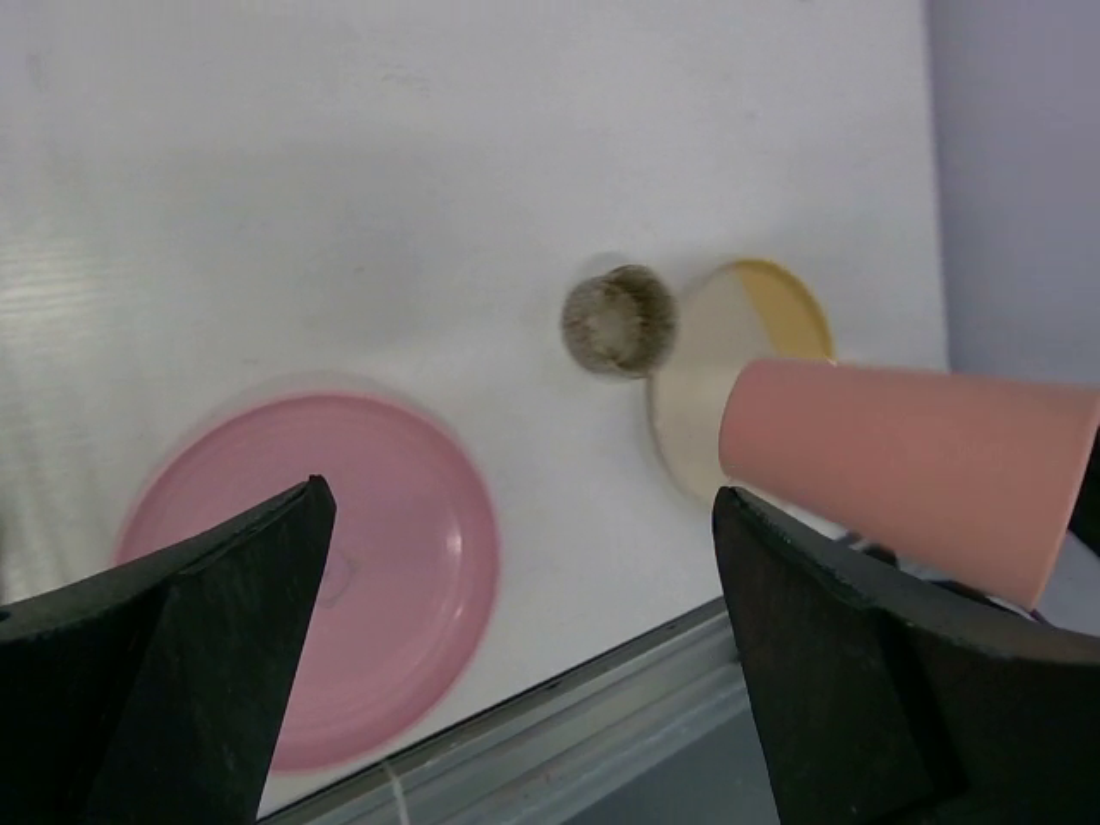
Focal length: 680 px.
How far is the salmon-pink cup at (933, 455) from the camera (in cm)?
24.2
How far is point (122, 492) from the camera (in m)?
0.318
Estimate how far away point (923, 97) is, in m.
0.654
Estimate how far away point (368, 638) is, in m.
0.380
